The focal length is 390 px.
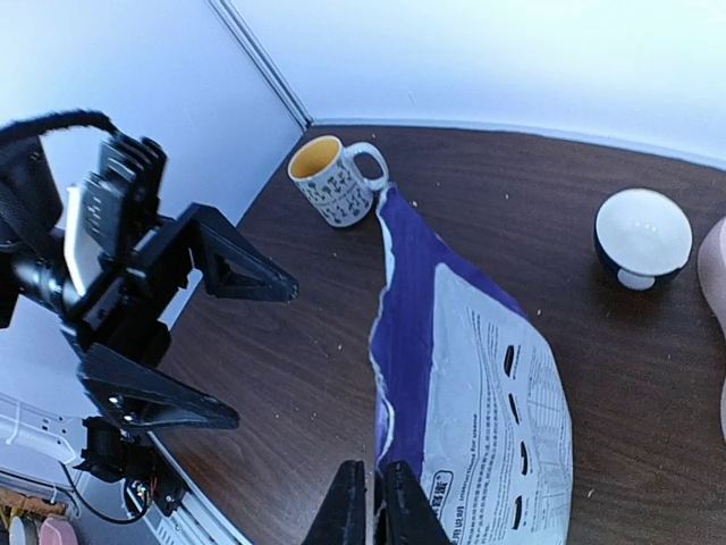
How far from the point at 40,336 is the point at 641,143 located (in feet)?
3.42

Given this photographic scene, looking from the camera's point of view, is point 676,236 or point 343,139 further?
point 343,139

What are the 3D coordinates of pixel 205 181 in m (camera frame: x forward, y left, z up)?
(0.724, 0.332, 0.180)

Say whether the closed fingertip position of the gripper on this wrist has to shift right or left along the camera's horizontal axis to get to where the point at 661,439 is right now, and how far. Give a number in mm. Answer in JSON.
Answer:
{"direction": "right", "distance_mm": 286}

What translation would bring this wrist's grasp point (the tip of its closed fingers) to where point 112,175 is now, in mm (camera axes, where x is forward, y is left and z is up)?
(36, 104, 92)

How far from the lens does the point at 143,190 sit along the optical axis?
14.5 centimetres

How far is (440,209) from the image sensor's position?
21.42 inches

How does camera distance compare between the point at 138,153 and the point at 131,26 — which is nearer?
the point at 138,153

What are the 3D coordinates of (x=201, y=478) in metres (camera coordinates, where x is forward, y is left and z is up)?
(0.467, 0.244, -0.304)

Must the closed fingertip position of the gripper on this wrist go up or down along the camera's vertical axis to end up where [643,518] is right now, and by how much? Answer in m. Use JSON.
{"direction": "down", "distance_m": 0.180}

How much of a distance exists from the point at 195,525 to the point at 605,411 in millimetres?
544

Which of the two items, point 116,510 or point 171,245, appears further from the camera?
point 116,510

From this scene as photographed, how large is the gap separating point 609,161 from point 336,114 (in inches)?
22.66

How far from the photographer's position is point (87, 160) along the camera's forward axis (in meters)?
0.52

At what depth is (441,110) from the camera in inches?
25.49

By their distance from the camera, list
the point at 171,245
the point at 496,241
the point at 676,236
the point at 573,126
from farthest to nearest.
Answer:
the point at 573,126 > the point at 496,241 > the point at 676,236 > the point at 171,245

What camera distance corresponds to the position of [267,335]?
556mm

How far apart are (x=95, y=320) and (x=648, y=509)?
46.2 cm

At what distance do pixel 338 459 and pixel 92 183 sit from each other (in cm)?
39.1

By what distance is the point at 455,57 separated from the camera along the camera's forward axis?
1.741ft

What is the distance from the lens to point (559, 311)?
0.40 m

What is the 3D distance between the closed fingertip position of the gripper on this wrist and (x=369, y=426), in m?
0.35

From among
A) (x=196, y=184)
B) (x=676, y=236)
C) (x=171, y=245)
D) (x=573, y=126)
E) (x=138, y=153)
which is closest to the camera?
(x=138, y=153)

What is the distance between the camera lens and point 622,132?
0.47 metres

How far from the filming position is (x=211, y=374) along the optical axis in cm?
56.3

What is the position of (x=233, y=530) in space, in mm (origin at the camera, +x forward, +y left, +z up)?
(405, 179, -343)

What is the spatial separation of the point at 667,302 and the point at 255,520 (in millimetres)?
558
